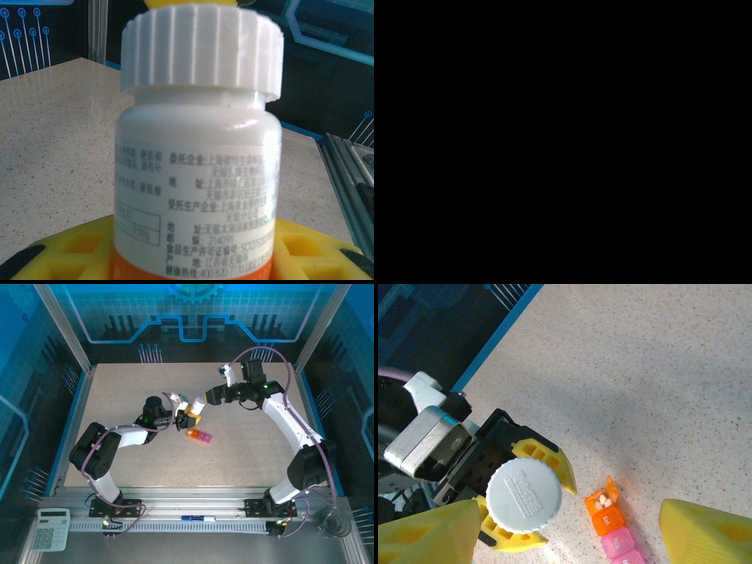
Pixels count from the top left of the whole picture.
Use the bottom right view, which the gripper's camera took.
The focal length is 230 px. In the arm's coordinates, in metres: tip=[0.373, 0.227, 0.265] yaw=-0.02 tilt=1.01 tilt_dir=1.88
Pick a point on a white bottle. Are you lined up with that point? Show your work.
White bottle: at (524, 495)
Where the gripper would land if lowered straight down: (659, 531)
Offset right in the image ≈ -0.036 m
Offset up in the image ≈ 0.011 m
Image right, in the arm's axes = (cos(yaw), sin(yaw)) = (cos(-0.02), sin(-0.02)) = (1.000, -0.020)
Image up, in the arm's axes = (-sin(yaw), cos(yaw)) = (0.020, 1.000)
Move = offset right * image right + offset up * image up = -0.036 * (1.000, -0.020) + 0.011 * (0.020, 1.000) = (-0.036, 0.012) m
New position = tip + move = (0.373, 0.227) + (-0.036, 0.012) = (0.337, 0.239) m
Distance to move = sqrt((-0.036)^2 + 0.012^2) = 0.038 m
Lined up (within 0.02 m)? 0.038 >= 0.02, so no
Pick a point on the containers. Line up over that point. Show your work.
Containers: at (614, 532)
Where the gripper would land if lowered straight down: (659, 531)
Offset right in the image ≈ -0.054 m
Offset up in the image ≈ 0.000 m
Image right, in the arm's axes = (cos(yaw), sin(yaw)) = (cos(-0.02), sin(-0.02)) = (1.000, -0.020)
Image up, in the arm's axes = (-sin(yaw), cos(yaw)) = (0.020, 1.000)
Move = offset right * image right + offset up * image up = -0.054 * (1.000, -0.020) + 0.000 * (0.020, 1.000) = (-0.054, 0.001) m
New position = tip + move = (0.373, 0.227) + (-0.054, 0.001) = (0.319, 0.228) m
Distance to move = sqrt((-0.054)^2 + 0.001^2) = 0.054 m
Already lined up (within 0.02 m)? 0.054 >= 0.02, so no
